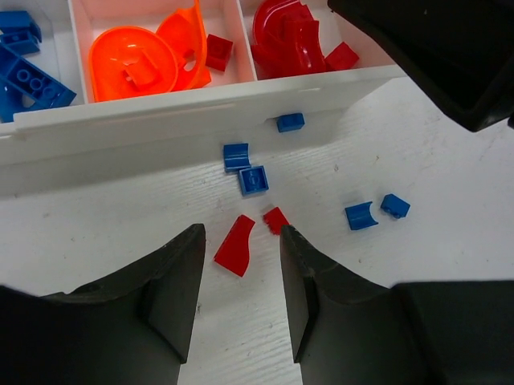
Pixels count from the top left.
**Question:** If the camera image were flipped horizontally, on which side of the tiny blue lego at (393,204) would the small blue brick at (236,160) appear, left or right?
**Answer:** right

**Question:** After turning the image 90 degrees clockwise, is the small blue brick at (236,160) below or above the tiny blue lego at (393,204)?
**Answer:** above

